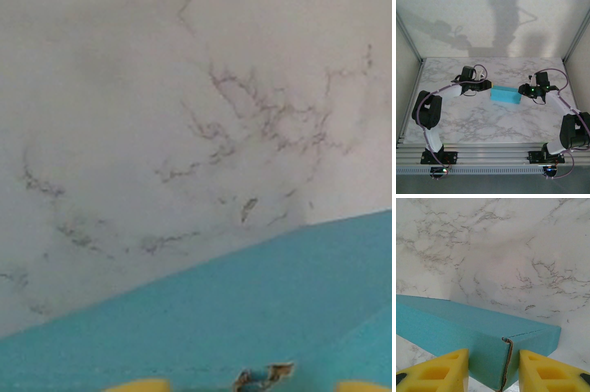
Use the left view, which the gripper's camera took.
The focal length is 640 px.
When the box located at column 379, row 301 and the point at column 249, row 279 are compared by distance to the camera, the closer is the box located at column 379, row 301.
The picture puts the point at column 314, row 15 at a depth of 34 cm.
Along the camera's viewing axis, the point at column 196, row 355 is 11 cm out.
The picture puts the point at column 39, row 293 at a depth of 21 cm.
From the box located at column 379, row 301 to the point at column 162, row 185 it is 14 cm.
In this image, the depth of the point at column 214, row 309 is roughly 15 cm.
